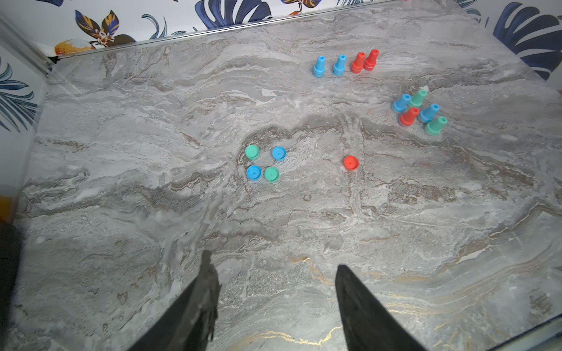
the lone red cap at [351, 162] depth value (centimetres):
36.2
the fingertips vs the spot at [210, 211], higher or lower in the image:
lower
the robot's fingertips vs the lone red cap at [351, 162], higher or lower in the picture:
lower
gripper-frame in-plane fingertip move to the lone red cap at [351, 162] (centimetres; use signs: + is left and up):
-13.7, -7.1
